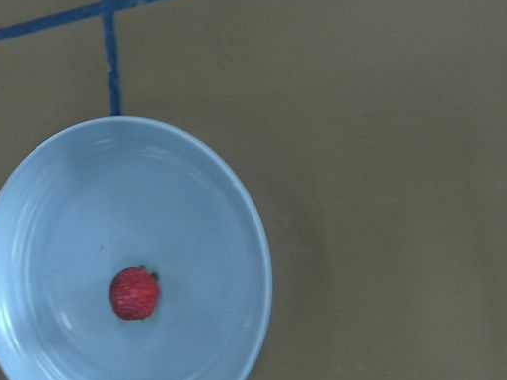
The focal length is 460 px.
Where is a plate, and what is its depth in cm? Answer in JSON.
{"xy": [116, 193], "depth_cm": 30.8}
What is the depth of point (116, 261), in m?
0.305
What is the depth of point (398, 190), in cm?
26.8
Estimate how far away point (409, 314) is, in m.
0.261
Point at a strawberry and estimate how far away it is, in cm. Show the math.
Pixel: (133, 294)
Endpoints: (134, 267), (134, 319)
Size in pixels = 319 - 267 = 52 px
Actual size ≈ 3.1 cm
Distance from the camera = focal length · actual size / size in pixels = 460 · 3.1 / 52 = 27.4 cm
